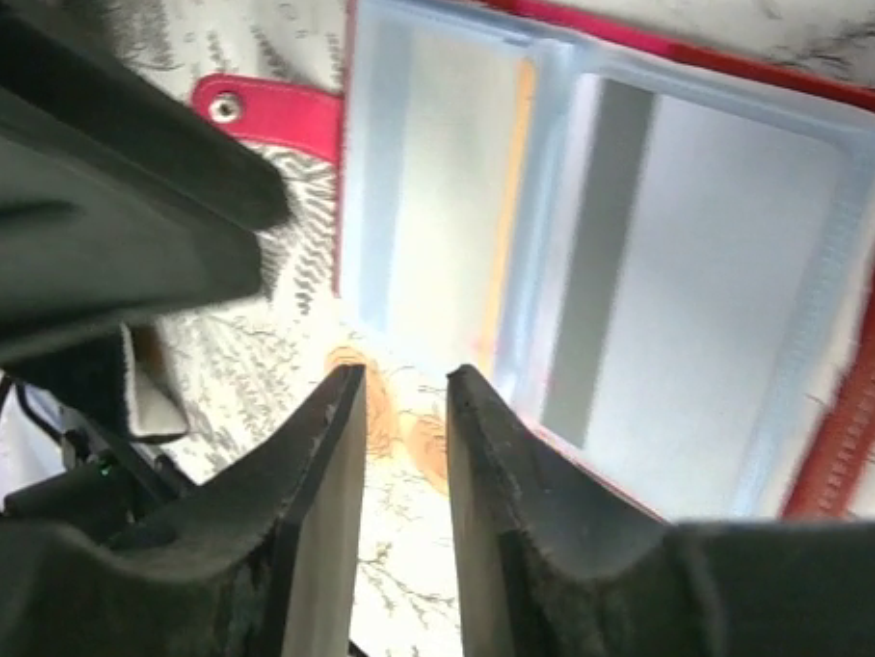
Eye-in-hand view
(1) In the photo, does the red cover at 295,114 appear to the left of the hand? Write 1 for yes and 0 for no.
Solution: 1
(2) What's the z-distance of the red cover at 295,114 from the camera, in centimetres? A rough figure will do. Digits only.
Solution: 27
